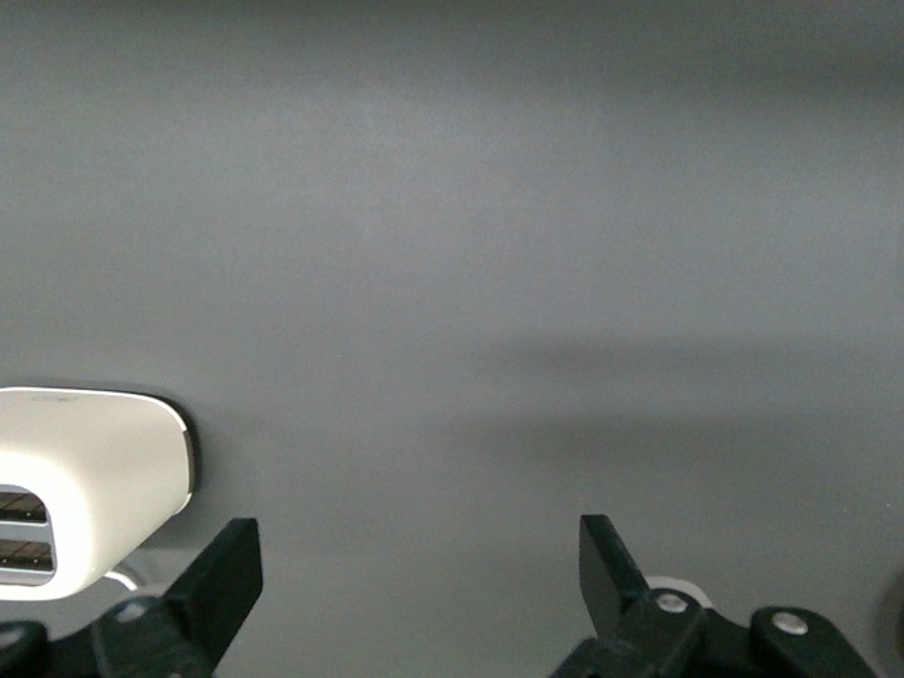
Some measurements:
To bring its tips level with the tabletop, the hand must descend 373 millimetres.
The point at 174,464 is 39 millimetres above the tabletop.
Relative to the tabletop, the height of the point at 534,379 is 0 millimetres.
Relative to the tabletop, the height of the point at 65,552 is 160 millimetres.
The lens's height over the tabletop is 520 millimetres.
